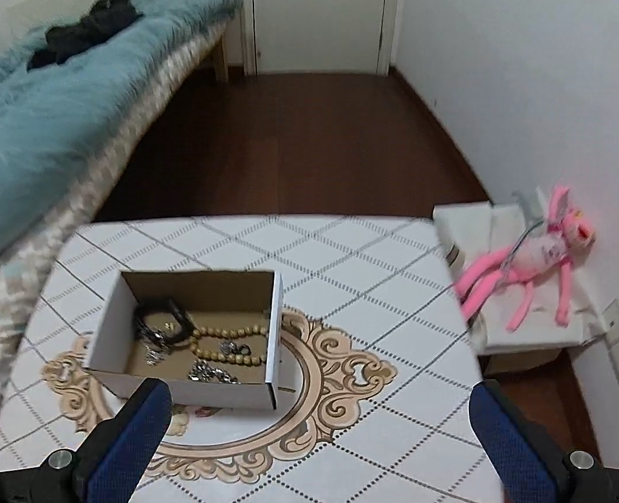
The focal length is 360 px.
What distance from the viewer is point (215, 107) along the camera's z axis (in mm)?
1771

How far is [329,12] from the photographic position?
1818 millimetres

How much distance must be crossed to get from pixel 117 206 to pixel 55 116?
0.760 m

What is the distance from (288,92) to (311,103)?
0.676 feet

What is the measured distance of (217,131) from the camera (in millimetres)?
1582

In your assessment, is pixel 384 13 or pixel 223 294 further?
pixel 384 13

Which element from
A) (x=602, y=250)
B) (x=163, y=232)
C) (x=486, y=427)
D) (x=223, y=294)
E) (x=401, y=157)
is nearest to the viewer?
(x=486, y=427)

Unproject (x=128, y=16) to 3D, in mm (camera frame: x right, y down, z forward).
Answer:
(-765, -1012, 1150)

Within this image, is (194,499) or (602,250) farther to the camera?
(602,250)

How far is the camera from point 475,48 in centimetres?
107.3

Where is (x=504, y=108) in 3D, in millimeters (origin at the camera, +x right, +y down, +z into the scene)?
(617, -469, 971)

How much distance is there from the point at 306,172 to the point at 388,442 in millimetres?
1158

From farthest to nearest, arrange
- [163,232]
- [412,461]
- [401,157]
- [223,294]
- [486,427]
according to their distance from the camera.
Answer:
[401,157] → [163,232] → [223,294] → [412,461] → [486,427]

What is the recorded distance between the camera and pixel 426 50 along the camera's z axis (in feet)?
5.055

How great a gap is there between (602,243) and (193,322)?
82.1 centimetres

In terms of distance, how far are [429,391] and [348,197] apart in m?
0.979

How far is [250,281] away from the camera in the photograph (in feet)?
1.188

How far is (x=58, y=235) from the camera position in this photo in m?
0.504

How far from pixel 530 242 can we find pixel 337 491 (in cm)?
71.8

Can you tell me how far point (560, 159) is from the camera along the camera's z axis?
0.740 m

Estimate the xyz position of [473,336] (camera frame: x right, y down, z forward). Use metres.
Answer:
(0.336, 0.170, 0.668)

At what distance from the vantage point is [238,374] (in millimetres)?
347

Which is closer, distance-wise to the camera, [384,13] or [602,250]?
[602,250]
